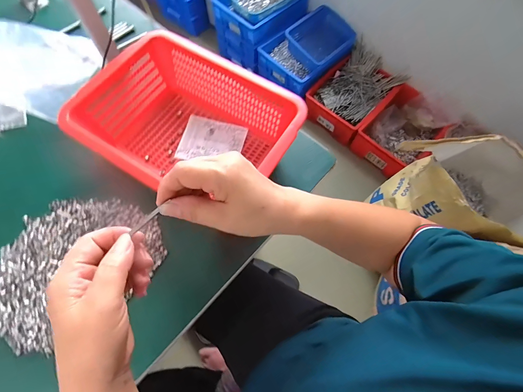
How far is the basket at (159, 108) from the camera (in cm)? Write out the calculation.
Endpoints: (94, 75), (275, 168)
True span ≈ 32.4 cm
Span in the image = √((275 − 94)² + (168 − 75)²) = 203 px
Focal length ≈ 270 px
Distance = focal length × true span ÷ span in the image = 270 × 32.4 ÷ 203 = 43.1 cm
